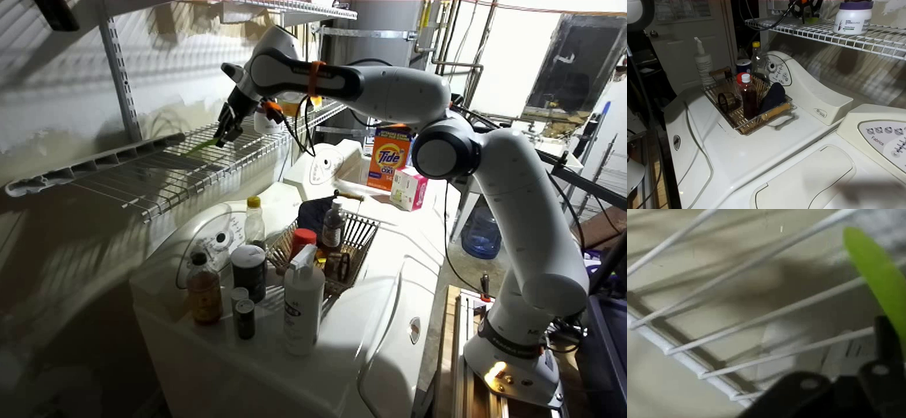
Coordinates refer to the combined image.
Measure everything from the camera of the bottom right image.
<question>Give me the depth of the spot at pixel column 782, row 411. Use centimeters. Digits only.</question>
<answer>11.0</answer>
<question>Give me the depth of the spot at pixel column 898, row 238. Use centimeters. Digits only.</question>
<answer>51.6</answer>
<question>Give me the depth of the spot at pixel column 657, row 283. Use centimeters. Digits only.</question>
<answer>34.6</answer>
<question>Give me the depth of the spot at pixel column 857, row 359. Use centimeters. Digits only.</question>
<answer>40.7</answer>
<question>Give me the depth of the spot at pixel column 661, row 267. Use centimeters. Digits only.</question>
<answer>35.0</answer>
